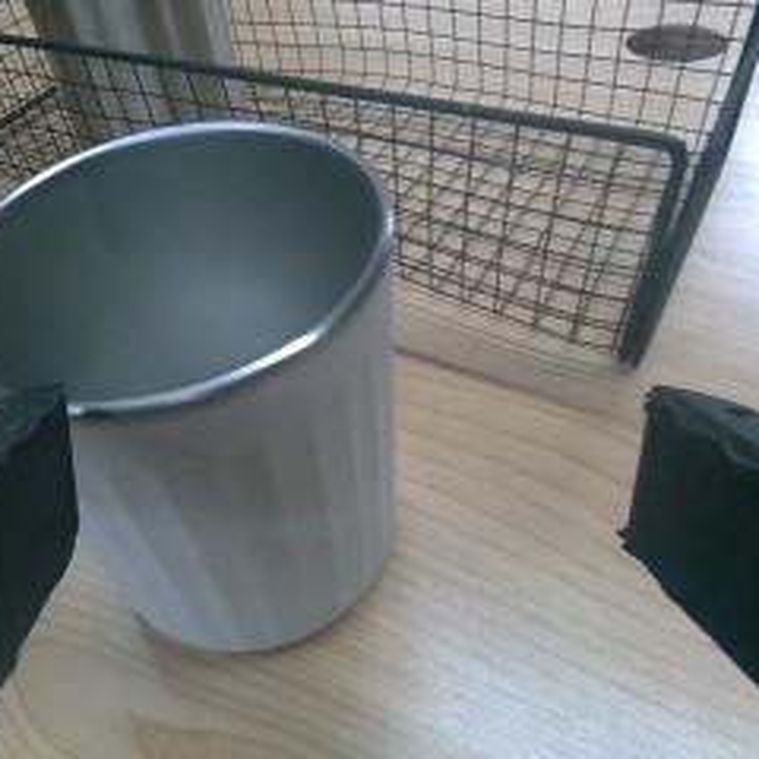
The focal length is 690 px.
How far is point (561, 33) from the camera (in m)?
0.39
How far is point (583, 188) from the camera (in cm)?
29.0
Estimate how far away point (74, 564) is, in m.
0.20
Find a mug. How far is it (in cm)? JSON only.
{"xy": [235, 393], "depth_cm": 10.0}
